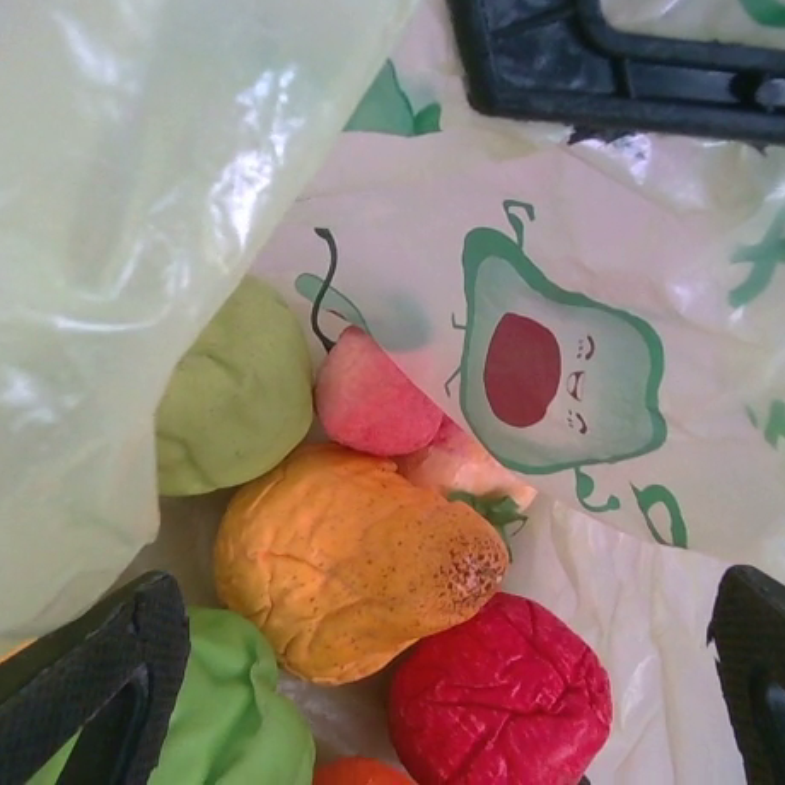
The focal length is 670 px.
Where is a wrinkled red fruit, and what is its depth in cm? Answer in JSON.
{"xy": [499, 698], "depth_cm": 18.1}
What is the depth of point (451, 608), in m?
0.169
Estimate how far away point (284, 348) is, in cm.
19.3
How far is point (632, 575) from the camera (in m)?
0.299
